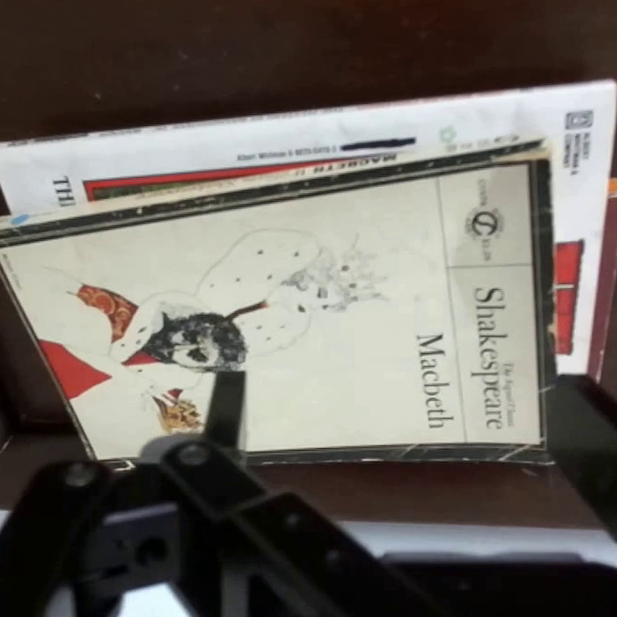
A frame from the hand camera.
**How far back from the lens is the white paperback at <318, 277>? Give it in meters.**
~0.216 m

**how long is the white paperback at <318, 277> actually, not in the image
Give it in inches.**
~6.9 in

